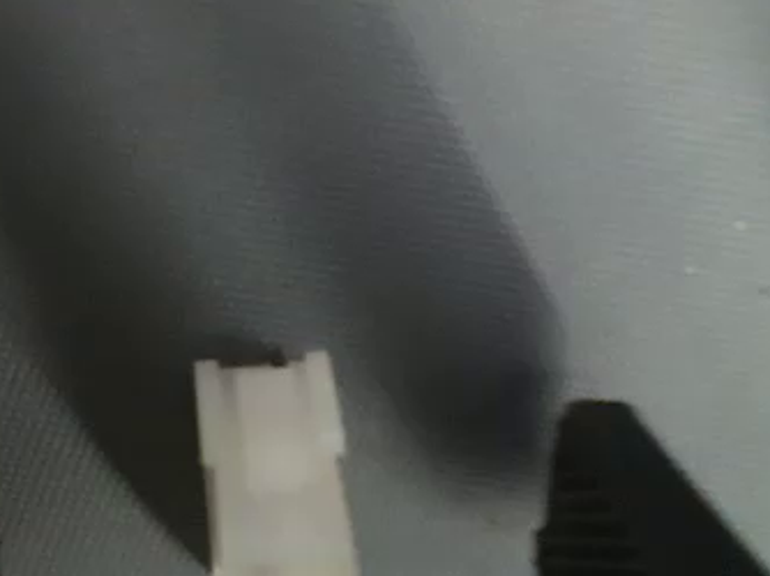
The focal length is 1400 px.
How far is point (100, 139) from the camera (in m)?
0.113
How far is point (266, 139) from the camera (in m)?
0.113
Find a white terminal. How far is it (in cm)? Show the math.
Pixel: (284, 565)
Opposite edges: (211, 532), (348, 519)
Apparent span = sqrt((348 - 211)^2 + (532 - 519)^2) = 138 px
True span ≈ 1.0 cm
Distance = focal length * true span / apparent span = 1400 * 1.0 / 138 = 10.1 cm
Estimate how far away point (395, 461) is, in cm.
12.5
